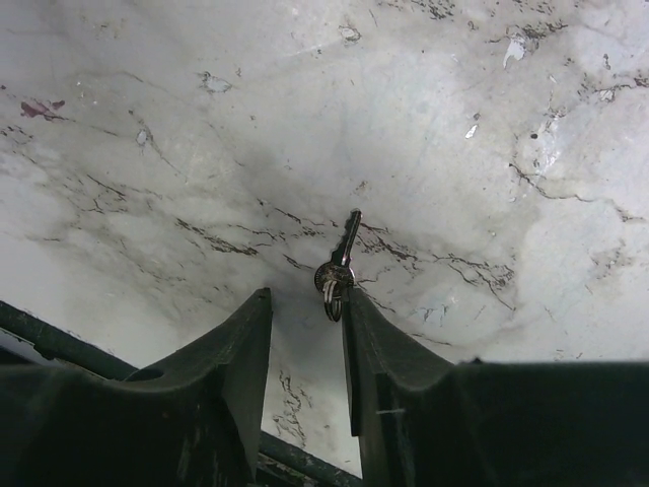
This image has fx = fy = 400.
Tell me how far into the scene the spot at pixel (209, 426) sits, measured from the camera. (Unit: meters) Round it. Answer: 0.07 m
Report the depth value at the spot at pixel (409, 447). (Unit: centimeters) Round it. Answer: 5 cm
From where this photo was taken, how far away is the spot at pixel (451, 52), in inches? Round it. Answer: 5 in
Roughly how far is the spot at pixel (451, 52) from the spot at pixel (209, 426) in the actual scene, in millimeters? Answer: 123 mm
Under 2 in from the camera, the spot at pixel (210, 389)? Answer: no
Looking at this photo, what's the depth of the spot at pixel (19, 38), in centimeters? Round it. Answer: 12 cm
